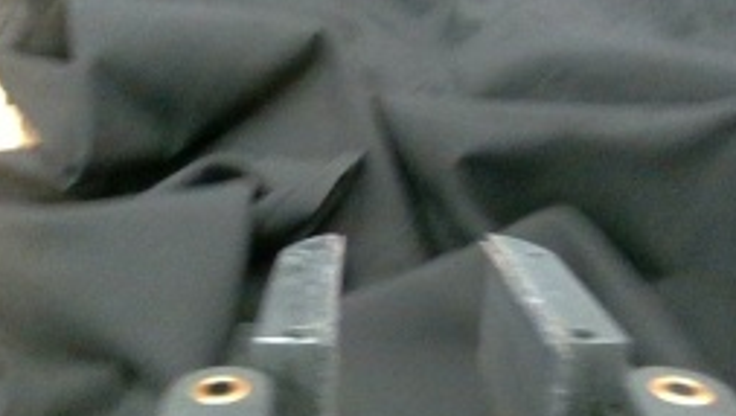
Please report the distance between the lens and the surface at <487, 146>. Give it in millimeters. Reply in plain English. -> It's roughly 198 mm from the lens.
Please report the distance between the lens and the surface at <597, 100>. Give it in millimeters. Reply in plain English. -> It's roughly 253 mm from the lens.
Please report the distance between the lens and the surface at <158, 109>. Give it in millimeters. Reply in plain English. -> It's roughly 230 mm from the lens.
